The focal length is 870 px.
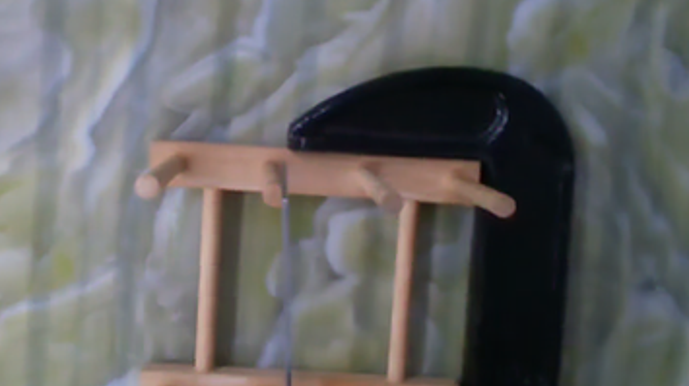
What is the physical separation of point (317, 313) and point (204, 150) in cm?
9.9

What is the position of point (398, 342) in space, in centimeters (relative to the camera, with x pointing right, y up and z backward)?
(2.7, -7.3, -43.0)

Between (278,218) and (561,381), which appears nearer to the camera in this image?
(278,218)

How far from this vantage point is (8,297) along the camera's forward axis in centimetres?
41.7

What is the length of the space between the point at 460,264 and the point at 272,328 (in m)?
0.099

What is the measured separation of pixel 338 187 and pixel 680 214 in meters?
0.174

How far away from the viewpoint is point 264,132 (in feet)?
1.377

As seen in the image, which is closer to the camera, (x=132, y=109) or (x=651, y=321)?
(x=132, y=109)

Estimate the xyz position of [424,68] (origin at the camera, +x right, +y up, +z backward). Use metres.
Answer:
(0.037, 0.058, -0.411)

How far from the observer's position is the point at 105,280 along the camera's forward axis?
0.421 metres

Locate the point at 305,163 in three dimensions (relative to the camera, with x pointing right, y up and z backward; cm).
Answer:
(-1.8, 1.4, -40.9)

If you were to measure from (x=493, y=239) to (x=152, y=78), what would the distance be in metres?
0.181

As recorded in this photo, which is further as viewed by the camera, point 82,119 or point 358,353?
point 358,353

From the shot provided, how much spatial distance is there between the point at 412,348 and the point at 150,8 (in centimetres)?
20.8

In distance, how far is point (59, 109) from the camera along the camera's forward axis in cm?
40.9

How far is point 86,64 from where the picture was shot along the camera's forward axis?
0.407 metres

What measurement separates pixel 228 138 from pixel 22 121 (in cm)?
9.7

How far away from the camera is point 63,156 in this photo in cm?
41.1

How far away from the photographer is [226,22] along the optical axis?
0.411 m

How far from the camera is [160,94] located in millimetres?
412

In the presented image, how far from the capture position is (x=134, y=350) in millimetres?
427
